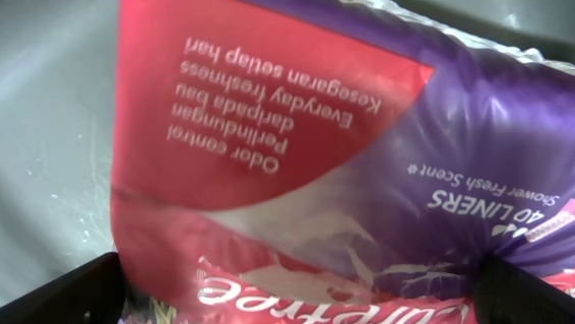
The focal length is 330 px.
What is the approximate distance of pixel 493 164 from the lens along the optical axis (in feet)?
0.283

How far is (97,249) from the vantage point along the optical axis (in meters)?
0.151

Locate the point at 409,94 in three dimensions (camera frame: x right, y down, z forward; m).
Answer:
(0.032, -0.018, 0.086)

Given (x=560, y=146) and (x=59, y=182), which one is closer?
(x=560, y=146)

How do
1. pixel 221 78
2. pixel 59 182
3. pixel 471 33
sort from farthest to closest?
pixel 59 182 → pixel 471 33 → pixel 221 78

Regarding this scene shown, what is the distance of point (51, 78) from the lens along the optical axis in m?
0.123

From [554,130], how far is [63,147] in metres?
0.168

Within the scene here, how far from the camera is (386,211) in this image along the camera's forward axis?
8.8 cm

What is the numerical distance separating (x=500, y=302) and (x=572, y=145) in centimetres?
4.6

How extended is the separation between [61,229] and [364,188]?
0.137 meters

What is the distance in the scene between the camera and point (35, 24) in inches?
4.57

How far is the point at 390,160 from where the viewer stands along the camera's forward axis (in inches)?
3.44

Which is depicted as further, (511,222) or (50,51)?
(50,51)

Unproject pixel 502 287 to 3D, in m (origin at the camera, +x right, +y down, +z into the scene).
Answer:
(0.054, 0.031, 0.081)

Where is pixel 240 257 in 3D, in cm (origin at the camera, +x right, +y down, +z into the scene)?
(-1.3, 2.6, 8.9)

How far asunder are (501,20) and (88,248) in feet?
0.614

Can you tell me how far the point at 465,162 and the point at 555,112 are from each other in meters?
0.028

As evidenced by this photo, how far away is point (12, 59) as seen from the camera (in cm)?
12.1

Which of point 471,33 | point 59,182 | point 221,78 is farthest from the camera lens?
point 59,182

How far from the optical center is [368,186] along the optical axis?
88 mm

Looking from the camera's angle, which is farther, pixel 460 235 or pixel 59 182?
pixel 59 182

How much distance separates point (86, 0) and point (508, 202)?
0.481 ft

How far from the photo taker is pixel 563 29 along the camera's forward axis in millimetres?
103
